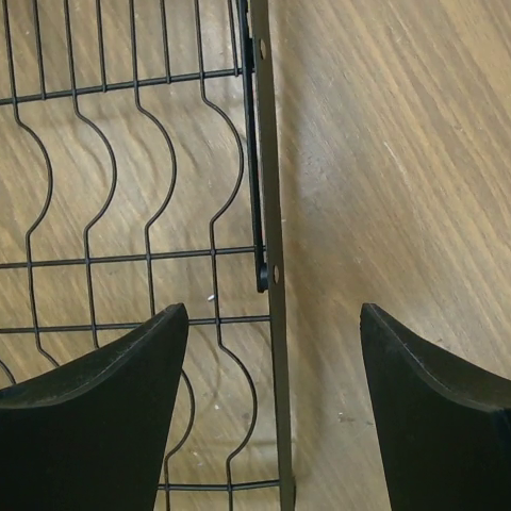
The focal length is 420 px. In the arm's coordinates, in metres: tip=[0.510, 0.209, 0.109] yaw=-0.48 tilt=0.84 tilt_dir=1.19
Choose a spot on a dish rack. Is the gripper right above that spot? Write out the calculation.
Dish rack: at (93, 111)
Where the gripper would land: (296, 286)
Error right in the picture ≈ -0.118 m
Error up in the picture ≈ 0.104 m
Picture right, in the arm's axes = (cos(yaw), sin(yaw)) = (cos(-0.48), sin(-0.48)) = (0.887, -0.462)
Picture up, in the arm's axes = (-sin(yaw), cos(yaw)) = (0.462, 0.887)
Move = error right × picture right + error up × picture up = -0.118 × (0.887, -0.462) + 0.104 × (0.462, 0.887) = (-0.057, 0.147) m
New position = tip + move = (0.510, 0.209) + (-0.057, 0.147) = (0.453, 0.356) m
Length of the move = √((-0.057)² + 0.147²) = 0.158 m
Lined up (within 0.02 m)? 0.158 ≥ 0.02, so no
